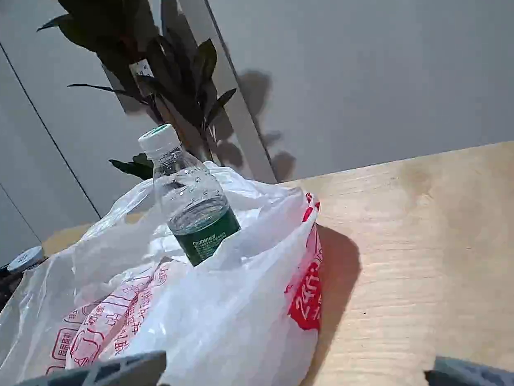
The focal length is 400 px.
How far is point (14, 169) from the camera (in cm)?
228.1
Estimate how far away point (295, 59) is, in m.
1.605
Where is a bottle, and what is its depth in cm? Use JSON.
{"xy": [195, 209], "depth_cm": 35.0}
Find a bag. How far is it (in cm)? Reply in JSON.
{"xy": [232, 322], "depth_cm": 27.9}
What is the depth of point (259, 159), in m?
1.831
